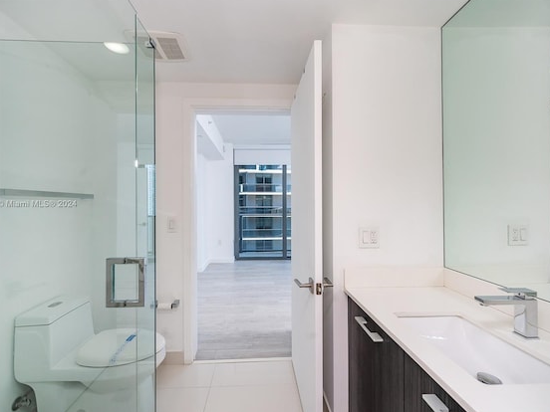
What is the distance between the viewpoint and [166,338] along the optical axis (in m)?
2.17

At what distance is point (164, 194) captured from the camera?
2.17 m

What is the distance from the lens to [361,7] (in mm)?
1380

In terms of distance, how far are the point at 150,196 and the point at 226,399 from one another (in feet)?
4.66

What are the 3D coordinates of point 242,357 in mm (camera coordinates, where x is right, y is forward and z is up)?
(-272, 2266, -1261)

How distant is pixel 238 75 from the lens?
6.84 ft

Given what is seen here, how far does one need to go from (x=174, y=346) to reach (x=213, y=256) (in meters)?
3.76

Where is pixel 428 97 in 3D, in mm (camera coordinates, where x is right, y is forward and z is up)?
(866, 1560, 615)

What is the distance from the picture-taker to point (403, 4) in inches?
54.1

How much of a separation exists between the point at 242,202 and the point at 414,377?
5510 millimetres

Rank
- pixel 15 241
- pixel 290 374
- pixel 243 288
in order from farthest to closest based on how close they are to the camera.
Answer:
1. pixel 243 288
2. pixel 290 374
3. pixel 15 241

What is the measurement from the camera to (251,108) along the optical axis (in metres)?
2.24

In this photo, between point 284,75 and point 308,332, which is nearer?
point 308,332

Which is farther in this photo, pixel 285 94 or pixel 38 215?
pixel 285 94

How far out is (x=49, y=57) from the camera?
51.9 inches

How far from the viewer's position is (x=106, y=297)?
1.51 m

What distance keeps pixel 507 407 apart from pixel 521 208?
2.95 ft

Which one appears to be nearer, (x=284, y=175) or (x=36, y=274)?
(x=36, y=274)

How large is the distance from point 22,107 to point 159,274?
4.56 feet

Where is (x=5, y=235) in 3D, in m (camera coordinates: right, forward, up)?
(-1.17, 1.16, -0.13)

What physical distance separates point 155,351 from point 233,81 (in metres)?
2.02

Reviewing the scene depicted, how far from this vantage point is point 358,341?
134 cm

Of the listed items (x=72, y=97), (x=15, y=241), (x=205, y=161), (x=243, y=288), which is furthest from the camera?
(x=205, y=161)
